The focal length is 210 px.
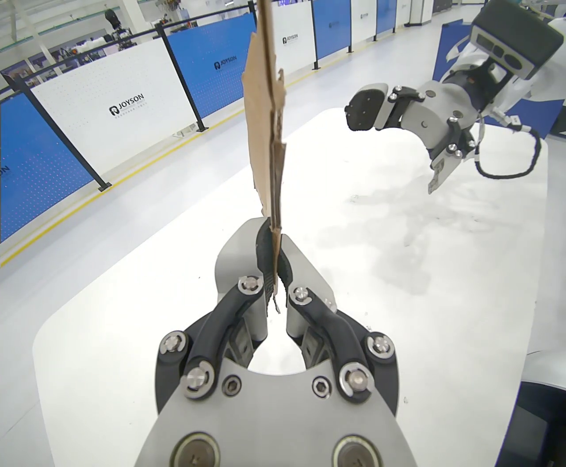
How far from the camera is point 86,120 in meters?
1.99

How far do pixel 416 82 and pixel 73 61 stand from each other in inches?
150.30

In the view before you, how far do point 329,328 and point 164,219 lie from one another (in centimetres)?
189.8

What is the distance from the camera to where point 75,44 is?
296.4cm

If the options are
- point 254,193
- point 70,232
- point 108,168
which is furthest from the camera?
point 108,168

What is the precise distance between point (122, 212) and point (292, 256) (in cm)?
230.1

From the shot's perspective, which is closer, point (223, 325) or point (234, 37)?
point (223, 325)

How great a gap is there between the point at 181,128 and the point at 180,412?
3.31m

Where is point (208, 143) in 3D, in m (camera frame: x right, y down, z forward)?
(-0.811, -1.165, 2.546)

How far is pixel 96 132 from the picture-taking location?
6.856 ft

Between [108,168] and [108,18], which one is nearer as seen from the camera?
[108,168]

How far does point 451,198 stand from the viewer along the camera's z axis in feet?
1.18

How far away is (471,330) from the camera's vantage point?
8.97 inches

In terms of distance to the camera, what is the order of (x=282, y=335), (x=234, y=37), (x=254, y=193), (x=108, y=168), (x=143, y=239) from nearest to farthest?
(x=282, y=335)
(x=254, y=193)
(x=143, y=239)
(x=108, y=168)
(x=234, y=37)

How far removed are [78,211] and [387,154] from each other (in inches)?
109.81

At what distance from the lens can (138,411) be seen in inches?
9.52

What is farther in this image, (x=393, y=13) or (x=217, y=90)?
(x=393, y=13)

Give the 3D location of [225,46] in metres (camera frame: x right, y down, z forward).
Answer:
(-0.668, -2.560, 2.673)

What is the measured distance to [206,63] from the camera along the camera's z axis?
2605 mm

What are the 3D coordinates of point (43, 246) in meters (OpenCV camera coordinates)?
(-2.122, 0.065, 1.792)

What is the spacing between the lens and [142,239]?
1.60 metres

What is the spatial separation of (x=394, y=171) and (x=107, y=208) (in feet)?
8.06

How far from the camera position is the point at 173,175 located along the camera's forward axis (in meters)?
2.18
